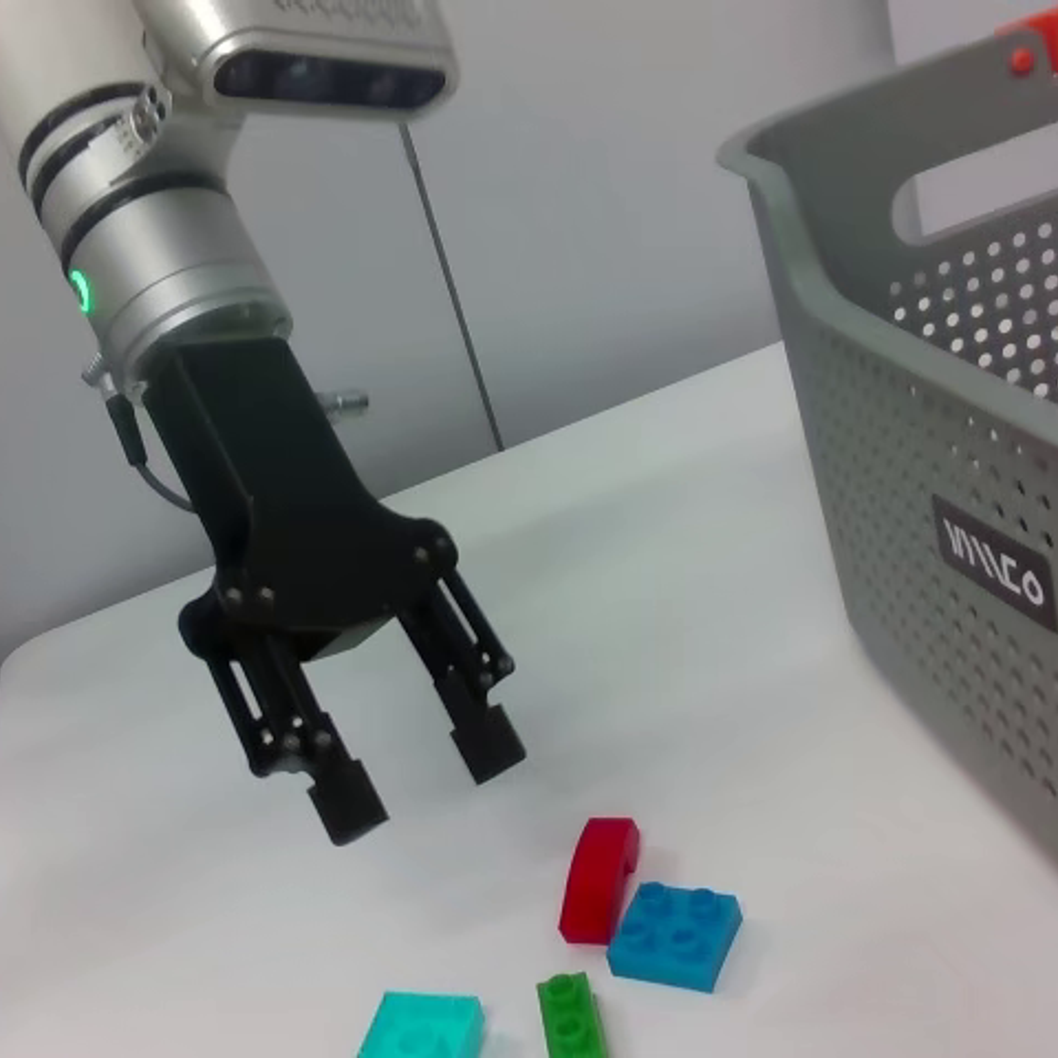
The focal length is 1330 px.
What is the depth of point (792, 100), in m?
0.788
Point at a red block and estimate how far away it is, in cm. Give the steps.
Position in the image: (607, 854)
Endpoints: (579, 942), (617, 818)
Apparent size = √((617 - 579)² + (942 - 818)²) = 130 px
Actual size ≈ 4.4 cm
Distance from the camera = focal length × actual size / apparent size = 1330 × 4.4 / 130 = 45.0 cm
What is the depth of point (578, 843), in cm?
44.2
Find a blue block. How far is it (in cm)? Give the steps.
Position in the image: (675, 935)
Endpoints: (620, 925), (731, 945)
Apparent size = √((731 - 620)² + (945 - 925)²) = 113 px
Actual size ≈ 3.4 cm
Distance from the camera = focal length × actual size / apparent size = 1330 × 3.4 / 113 = 40.0 cm
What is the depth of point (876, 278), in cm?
50.0
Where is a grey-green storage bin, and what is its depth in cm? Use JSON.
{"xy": [920, 474], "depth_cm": 38.1}
